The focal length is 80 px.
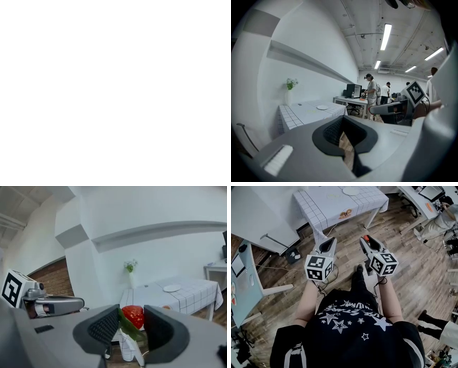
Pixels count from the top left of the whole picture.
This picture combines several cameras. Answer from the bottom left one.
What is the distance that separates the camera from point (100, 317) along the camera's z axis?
0.079m

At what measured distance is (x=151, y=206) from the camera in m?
0.651

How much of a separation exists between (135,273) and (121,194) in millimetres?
1098

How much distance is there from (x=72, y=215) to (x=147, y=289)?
1.179 m

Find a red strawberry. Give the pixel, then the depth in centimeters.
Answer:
(133, 315), 10.4 centimeters

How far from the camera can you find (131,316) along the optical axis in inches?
4.09

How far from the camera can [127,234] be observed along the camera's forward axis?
0.906 meters

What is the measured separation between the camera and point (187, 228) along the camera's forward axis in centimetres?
67.8

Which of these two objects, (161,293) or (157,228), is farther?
(157,228)

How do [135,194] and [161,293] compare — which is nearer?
[161,293]

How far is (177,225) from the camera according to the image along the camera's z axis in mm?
714

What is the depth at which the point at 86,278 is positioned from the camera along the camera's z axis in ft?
3.056

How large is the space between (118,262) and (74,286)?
645 millimetres

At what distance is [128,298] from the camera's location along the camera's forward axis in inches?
27.64

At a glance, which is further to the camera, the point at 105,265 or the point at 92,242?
the point at 105,265

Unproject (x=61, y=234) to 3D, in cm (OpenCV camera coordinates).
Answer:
(-63.4, -46.9, 79.4)

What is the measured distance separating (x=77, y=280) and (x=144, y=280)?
0.837 m

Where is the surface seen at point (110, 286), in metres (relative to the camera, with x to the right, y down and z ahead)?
(-0.043, 0.122, 1.073)
